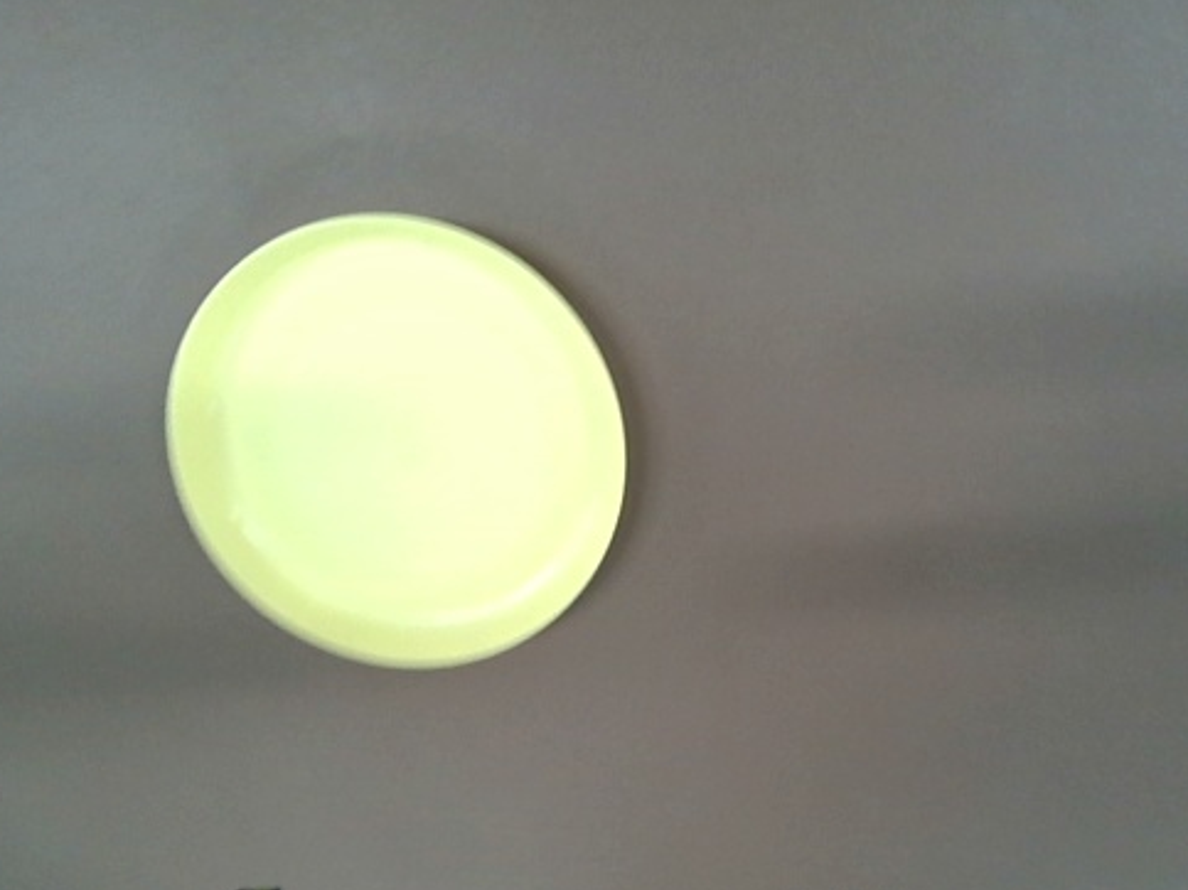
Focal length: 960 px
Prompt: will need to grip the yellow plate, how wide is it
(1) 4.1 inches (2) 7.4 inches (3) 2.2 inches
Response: (2) 7.4 inches

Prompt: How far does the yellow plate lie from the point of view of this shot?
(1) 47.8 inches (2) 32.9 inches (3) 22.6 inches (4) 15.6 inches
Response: (4) 15.6 inches

